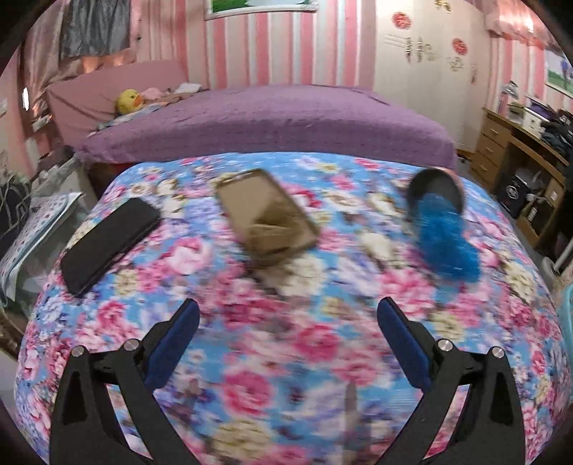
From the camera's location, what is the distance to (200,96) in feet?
4.751

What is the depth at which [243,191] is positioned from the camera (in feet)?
0.888

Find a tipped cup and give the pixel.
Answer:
[439,192]

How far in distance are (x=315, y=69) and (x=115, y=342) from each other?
2895 mm

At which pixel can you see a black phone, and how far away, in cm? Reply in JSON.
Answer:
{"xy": [111, 243], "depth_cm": 19.3}

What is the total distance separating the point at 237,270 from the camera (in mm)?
192

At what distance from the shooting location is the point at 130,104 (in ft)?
3.736

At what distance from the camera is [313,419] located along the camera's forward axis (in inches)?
3.98

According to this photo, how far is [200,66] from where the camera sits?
203.0cm

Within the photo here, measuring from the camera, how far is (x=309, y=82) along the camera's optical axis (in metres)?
2.200

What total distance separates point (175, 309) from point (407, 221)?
0.260 m

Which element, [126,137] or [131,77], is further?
[131,77]

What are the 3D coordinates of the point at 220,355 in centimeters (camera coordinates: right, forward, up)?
(-4.7, 13.5, -8.5)

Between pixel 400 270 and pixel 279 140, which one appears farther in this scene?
pixel 279 140

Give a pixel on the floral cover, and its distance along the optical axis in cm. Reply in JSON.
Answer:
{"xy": [286, 358], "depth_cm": 13.5}

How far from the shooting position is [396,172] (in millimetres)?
306

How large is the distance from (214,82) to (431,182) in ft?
9.670

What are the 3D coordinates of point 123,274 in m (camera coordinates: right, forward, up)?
(-0.167, 0.178, -0.041)

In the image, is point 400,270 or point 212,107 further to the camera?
point 212,107

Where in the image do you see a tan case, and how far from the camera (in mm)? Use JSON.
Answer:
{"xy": [266, 218], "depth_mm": 197}

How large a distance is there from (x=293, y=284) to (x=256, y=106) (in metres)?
0.933
